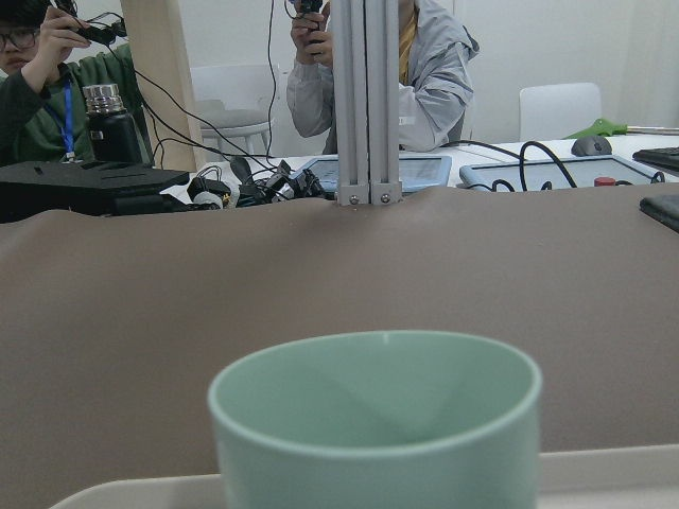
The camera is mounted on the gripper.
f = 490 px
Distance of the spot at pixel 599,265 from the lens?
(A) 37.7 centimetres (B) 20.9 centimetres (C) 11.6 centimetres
A
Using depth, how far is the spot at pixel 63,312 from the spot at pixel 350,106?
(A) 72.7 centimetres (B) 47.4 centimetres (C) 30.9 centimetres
C
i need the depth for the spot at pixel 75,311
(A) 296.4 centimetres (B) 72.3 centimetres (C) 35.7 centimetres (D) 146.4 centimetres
C
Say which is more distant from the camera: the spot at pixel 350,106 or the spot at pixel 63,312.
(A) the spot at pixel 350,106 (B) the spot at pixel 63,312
A
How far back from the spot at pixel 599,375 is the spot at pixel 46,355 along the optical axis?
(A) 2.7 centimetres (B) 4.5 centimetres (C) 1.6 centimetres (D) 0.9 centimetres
B
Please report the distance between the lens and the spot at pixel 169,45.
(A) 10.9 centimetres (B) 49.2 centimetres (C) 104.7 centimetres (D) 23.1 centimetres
C
